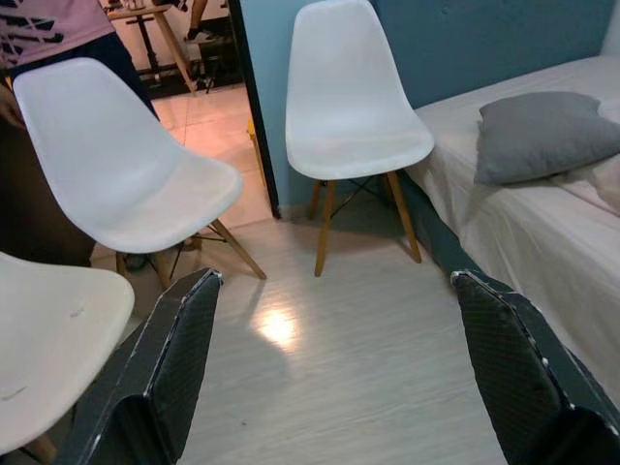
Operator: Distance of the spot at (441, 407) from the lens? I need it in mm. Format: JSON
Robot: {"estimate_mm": 884}
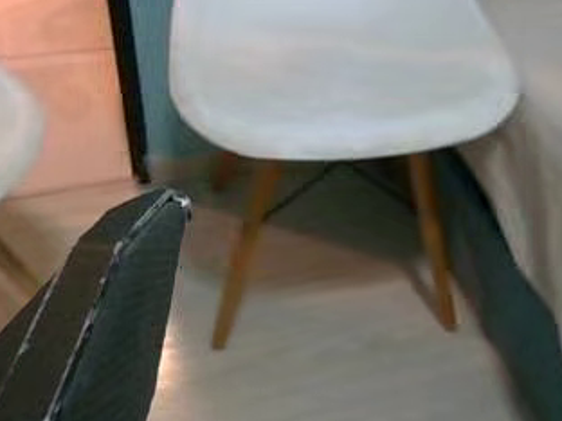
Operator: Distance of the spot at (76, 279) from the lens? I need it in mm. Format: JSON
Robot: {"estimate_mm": 87}
